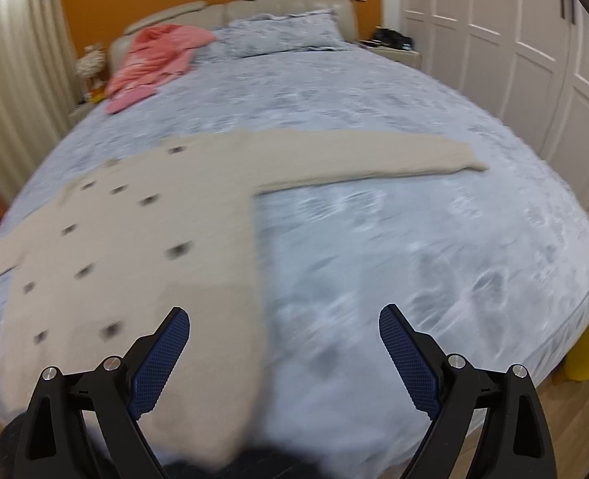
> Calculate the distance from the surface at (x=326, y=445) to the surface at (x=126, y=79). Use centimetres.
166.1 cm.
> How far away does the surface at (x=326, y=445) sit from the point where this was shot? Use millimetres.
155 mm.
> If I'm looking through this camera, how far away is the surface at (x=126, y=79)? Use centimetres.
98.4 cm.
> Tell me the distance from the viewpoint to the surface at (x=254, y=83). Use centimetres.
73.3 cm.
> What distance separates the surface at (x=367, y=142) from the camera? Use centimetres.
42.6 cm.
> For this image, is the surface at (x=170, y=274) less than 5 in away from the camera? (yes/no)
No.
